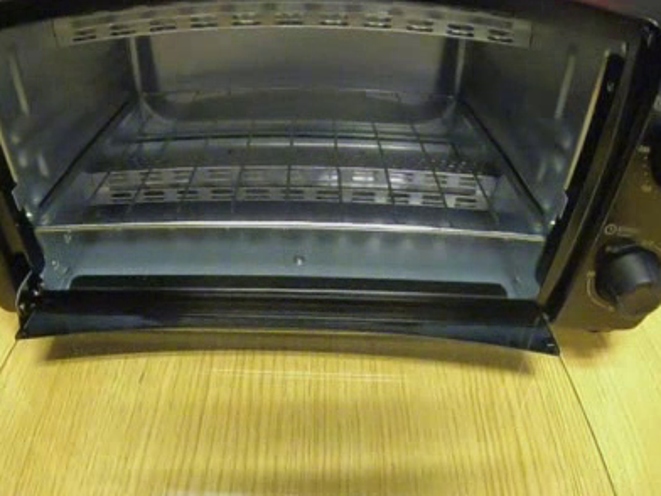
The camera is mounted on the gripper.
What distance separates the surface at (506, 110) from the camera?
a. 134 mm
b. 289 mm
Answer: b. 289 mm
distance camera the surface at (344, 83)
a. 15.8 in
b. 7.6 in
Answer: a. 15.8 in
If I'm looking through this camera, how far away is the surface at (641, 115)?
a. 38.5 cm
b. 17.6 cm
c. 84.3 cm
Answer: b. 17.6 cm
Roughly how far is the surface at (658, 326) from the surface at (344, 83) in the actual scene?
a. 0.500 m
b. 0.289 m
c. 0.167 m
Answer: b. 0.289 m
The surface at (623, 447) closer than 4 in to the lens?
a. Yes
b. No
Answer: b. No
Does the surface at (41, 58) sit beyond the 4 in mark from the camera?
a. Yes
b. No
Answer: a. Yes
